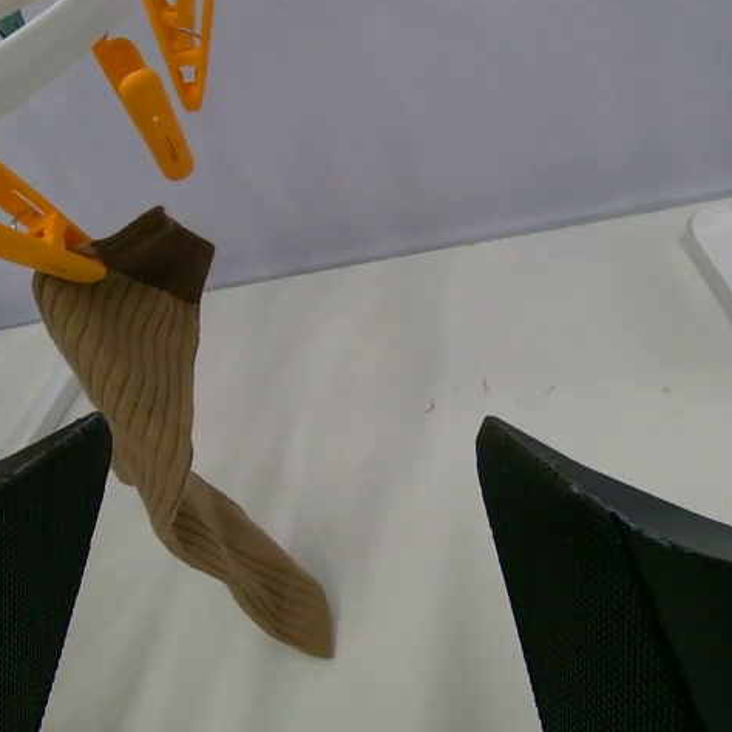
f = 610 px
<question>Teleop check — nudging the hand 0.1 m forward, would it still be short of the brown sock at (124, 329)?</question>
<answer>no</answer>
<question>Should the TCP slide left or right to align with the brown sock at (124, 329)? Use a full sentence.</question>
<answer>In this image, the brown sock at (124, 329) sits on the gripper's left.</answer>
